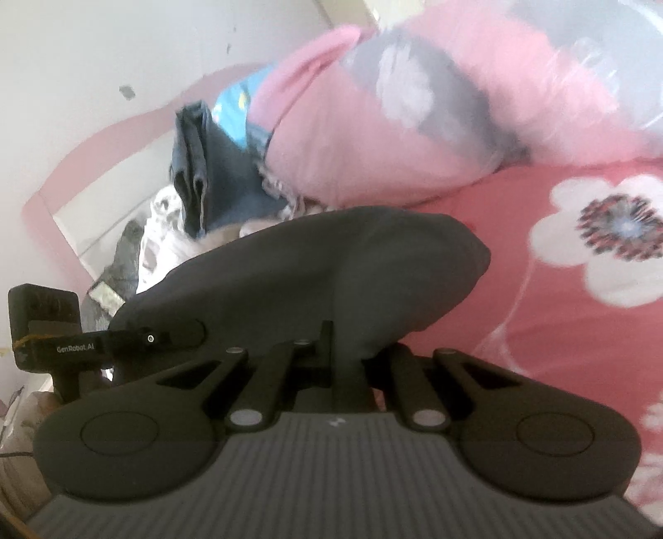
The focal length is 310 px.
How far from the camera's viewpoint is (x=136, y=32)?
3.174 feet

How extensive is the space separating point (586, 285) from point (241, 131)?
28.39 inches

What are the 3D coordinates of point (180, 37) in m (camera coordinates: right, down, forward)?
(-0.808, -1.139, 1.146)

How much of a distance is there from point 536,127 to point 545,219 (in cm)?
13.5

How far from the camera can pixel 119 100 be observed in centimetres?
96.8

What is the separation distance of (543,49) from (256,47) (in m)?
1.724

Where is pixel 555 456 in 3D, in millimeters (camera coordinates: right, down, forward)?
(42, 38, 38)

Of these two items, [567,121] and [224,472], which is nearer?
[224,472]

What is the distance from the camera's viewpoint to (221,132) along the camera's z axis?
56.4cm

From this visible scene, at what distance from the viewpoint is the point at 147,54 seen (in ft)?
3.397

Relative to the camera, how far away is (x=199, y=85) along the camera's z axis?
1.235m

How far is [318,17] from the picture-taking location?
1856 millimetres

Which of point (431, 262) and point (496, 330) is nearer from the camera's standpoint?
point (431, 262)

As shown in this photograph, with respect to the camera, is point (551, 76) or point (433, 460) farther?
point (551, 76)

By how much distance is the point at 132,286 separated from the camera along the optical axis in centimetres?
79.3

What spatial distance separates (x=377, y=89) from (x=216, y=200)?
1.162ft

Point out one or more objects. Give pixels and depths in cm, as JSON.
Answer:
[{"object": "pink headboard", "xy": [83, 166], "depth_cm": 85.6}, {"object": "sheet", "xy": [560, 332], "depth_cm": 20.6}]

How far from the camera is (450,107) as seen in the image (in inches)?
15.56
